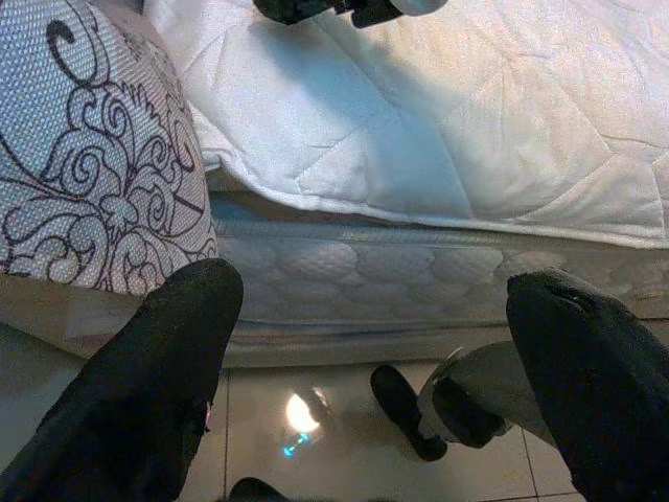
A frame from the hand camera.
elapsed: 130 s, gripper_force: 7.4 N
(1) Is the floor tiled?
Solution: Yes, it is.
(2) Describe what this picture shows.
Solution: A gripper's two dark fingers reach toward the edge of a bed with white quilted bedding and a pillow with a dark swirling pattern, above a shiny tiled floor.
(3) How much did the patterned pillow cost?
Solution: The photo can't tell us what it cost.
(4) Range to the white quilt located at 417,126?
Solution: 29.0 cm
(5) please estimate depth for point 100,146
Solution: 14.5 cm
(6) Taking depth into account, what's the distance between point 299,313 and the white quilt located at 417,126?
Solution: 22.9 cm
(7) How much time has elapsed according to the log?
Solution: 130 s
